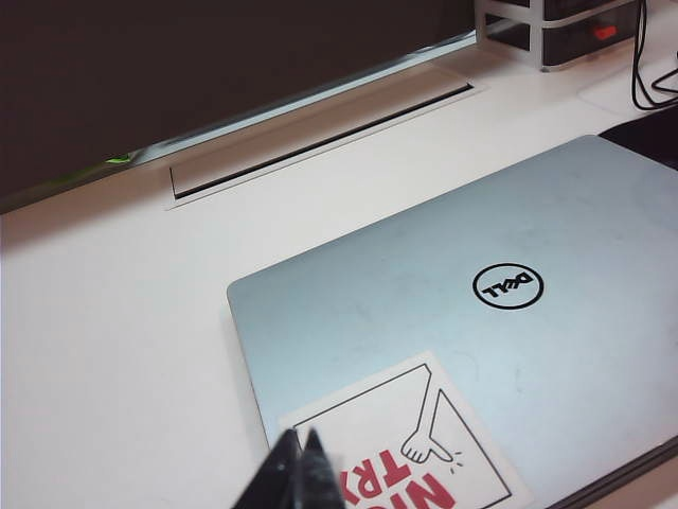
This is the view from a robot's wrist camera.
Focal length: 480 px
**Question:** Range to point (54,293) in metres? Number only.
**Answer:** 0.435

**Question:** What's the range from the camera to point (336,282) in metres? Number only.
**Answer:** 0.331

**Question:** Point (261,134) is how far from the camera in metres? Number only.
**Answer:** 0.625

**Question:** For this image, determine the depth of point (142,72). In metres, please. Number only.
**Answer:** 0.567

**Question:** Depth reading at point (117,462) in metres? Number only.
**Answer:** 0.278

